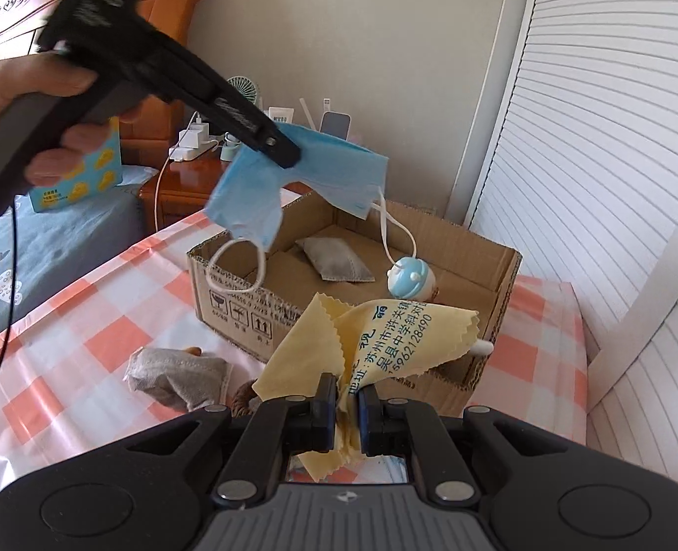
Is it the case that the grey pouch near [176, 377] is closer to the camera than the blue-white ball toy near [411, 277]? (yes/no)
Yes.
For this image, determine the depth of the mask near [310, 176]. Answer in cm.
I'd say 26.0 centimeters.
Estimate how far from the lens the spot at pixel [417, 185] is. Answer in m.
It's 1.077 meters away.
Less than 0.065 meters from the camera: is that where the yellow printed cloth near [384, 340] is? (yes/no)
No.
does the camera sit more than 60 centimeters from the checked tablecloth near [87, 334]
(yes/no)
No.
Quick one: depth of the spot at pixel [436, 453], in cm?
That's 6.5 centimeters.
